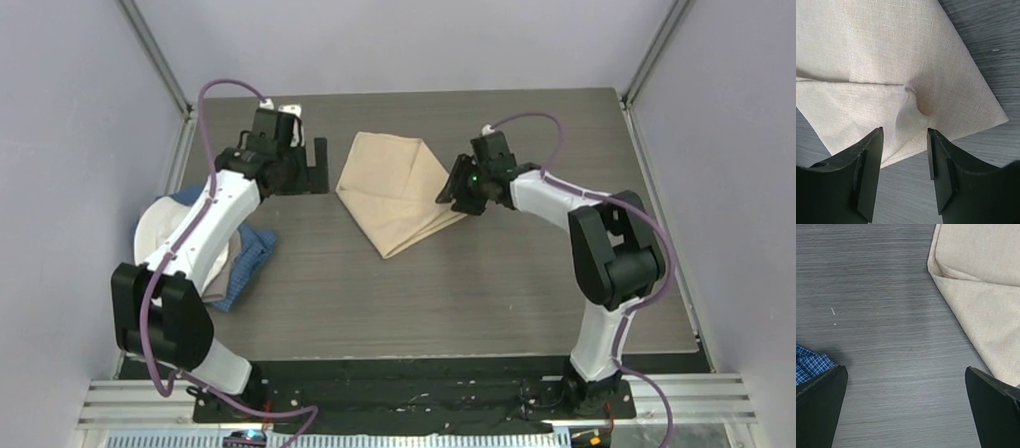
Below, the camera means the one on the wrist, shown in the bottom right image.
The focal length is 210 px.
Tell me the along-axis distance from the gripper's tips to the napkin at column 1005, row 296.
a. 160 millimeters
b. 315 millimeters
a.
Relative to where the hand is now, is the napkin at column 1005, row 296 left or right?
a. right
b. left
a.
